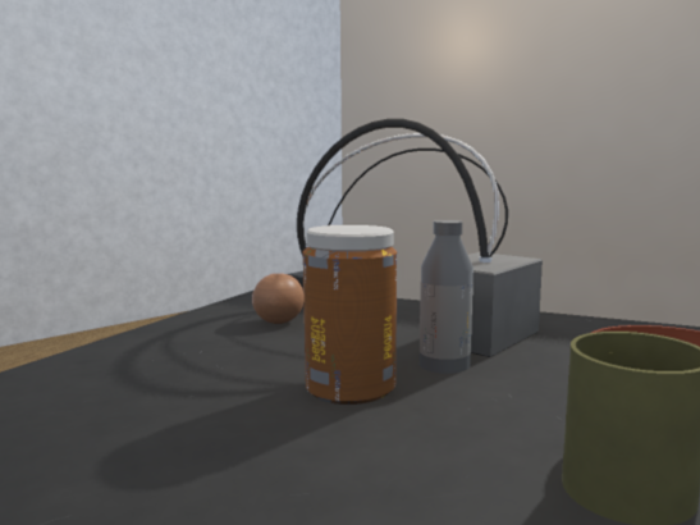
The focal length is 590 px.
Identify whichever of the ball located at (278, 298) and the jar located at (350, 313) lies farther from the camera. The ball
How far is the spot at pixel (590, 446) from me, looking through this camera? 13.6 inches
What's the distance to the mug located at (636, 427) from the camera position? 12.8 inches
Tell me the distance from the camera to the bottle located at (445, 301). 22.9 inches
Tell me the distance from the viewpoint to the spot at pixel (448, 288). 22.8 inches
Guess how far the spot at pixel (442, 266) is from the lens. 22.8 inches
